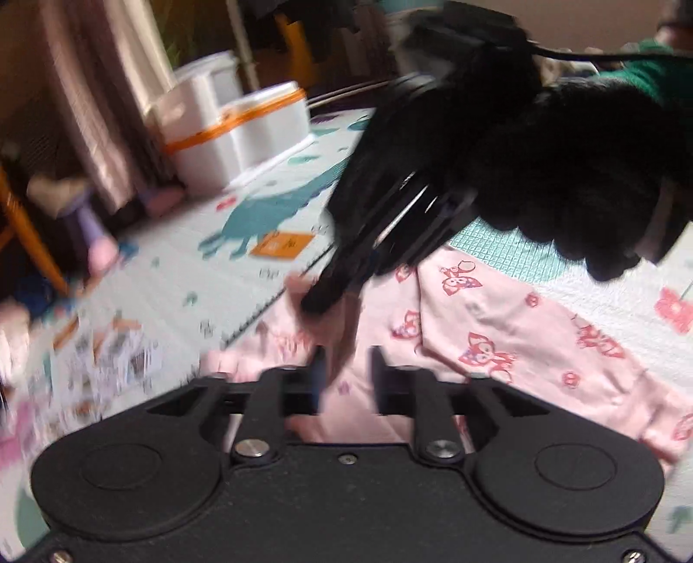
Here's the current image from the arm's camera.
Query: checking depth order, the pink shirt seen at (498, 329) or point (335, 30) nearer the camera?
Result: the pink shirt seen at (498, 329)
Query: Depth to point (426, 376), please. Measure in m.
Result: approx. 0.100 metres
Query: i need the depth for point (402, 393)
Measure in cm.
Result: approx. 10.0 centimetres
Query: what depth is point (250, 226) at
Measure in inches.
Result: approx. 20.4 inches
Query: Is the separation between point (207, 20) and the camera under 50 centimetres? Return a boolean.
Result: false
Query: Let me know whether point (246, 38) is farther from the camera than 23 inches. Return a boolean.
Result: true
